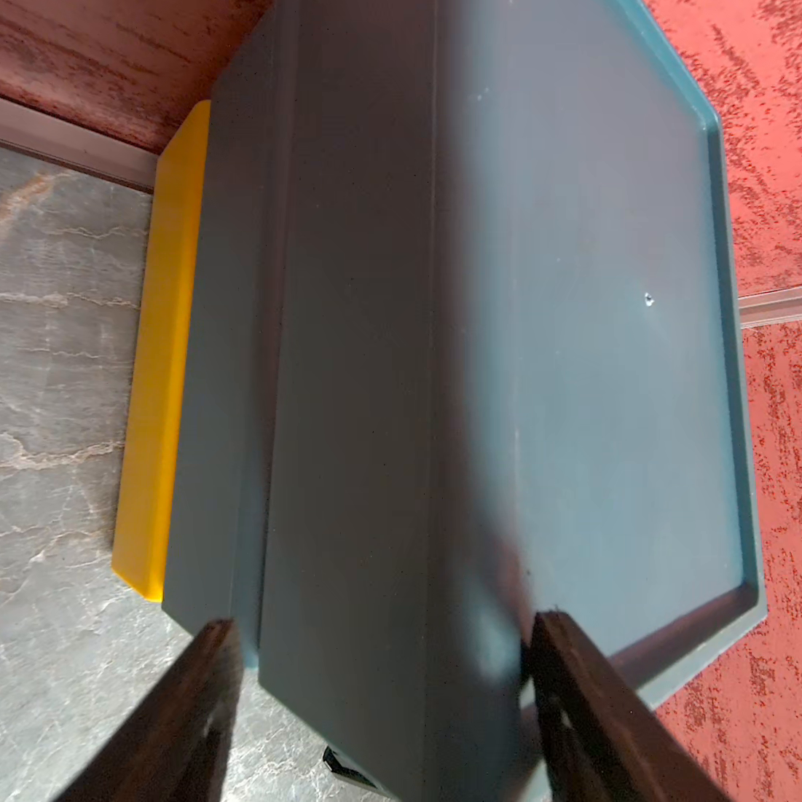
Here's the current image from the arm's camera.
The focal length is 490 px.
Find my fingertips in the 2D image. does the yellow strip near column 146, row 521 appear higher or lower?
Higher.
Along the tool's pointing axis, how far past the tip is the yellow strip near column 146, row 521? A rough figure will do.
89 mm.
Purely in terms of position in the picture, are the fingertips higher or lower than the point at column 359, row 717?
Higher.
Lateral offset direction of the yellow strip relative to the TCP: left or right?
Left.
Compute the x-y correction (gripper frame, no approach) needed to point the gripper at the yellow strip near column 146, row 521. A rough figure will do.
97 mm to the left and 57 mm down.
